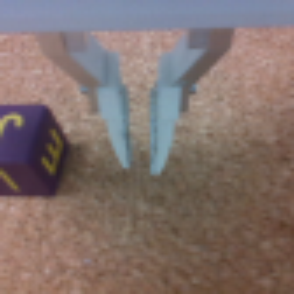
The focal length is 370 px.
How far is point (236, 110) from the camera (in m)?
0.21
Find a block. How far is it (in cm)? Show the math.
Location: (33, 148)
Endpoints: (35, 106), (35, 194)
Span in the image = 194 - 106 = 88 px
True span ~ 4.5 cm
Depth = focal length * true span / span in the image = 370 * 4.5 / 88 = 18.9 cm
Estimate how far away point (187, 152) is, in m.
0.20
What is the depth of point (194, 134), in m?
0.21
